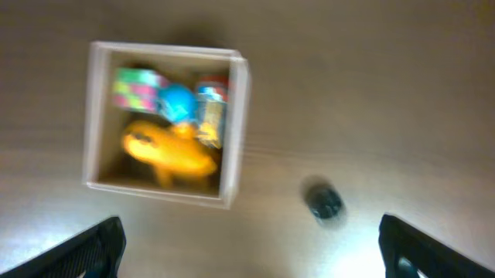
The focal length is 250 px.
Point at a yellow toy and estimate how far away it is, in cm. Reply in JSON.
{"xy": [165, 147], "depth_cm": 35.3}
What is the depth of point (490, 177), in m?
0.380
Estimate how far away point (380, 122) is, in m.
0.392
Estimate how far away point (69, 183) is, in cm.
43.9
